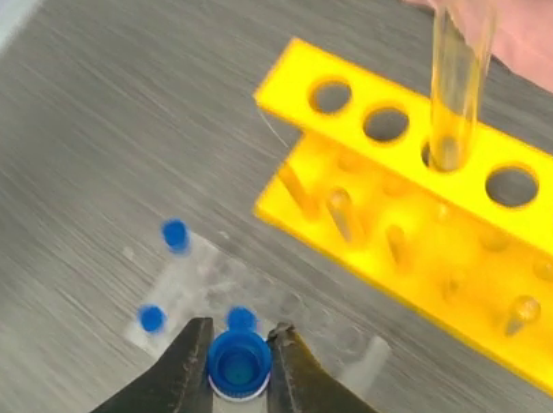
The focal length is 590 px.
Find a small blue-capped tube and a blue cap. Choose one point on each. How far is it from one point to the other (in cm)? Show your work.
Small blue-capped tube: pixel (149, 316), depth: about 29.5 cm
Blue cap: pixel (238, 350), depth: about 11.8 cm
Difference in the image plane: about 4.9 cm
Depth difference = 29.5 - 11.8 = 17.7 cm
Straight-line distance = sqrt(difference in the image plane^2 + depth difference^2) = sqrt(4.9^2 + 17.7^2) = 18.4 cm
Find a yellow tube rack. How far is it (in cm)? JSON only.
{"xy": [548, 303], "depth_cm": 30.7}
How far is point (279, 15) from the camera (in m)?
0.417
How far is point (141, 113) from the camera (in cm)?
43.2
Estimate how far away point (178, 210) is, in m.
0.402
